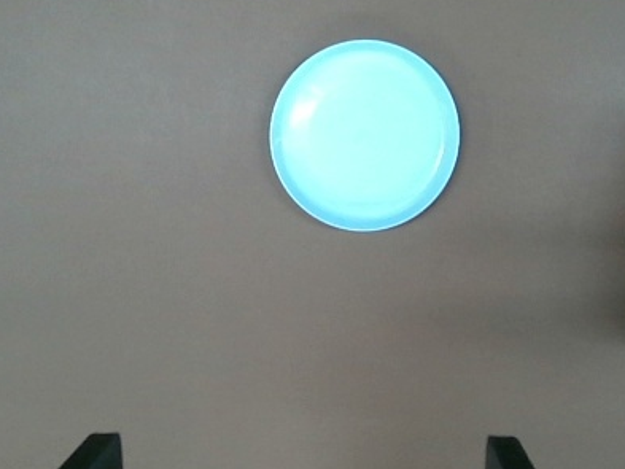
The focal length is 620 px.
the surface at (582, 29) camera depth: 58.3 centimetres.
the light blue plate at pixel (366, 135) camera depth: 60.9 centimetres.
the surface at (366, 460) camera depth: 66.5 centimetres.
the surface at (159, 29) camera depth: 62.0 centimetres.
